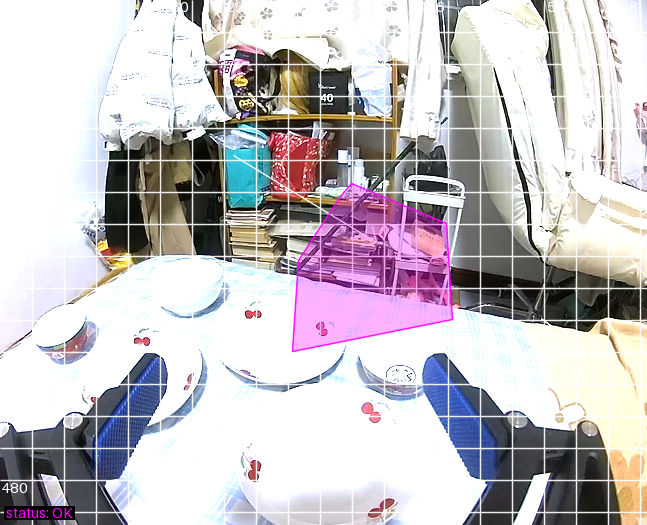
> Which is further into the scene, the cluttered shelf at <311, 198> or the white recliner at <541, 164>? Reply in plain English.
the cluttered shelf
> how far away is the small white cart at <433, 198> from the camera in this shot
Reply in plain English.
It's about 86.5 centimeters away.
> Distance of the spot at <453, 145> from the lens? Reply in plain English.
It's about 116.5 centimeters away.
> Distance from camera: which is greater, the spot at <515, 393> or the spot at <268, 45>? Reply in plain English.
The spot at <268, 45> is the farther one.
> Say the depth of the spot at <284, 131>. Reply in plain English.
Approximately 109.4 centimeters.
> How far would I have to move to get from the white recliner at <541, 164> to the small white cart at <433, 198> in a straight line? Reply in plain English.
It comes to 36.1 centimeters.
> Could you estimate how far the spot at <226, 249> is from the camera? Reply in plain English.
That's 131.8 centimeters.
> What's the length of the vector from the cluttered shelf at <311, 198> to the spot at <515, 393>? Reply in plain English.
The distance is about 97.5 centimeters.
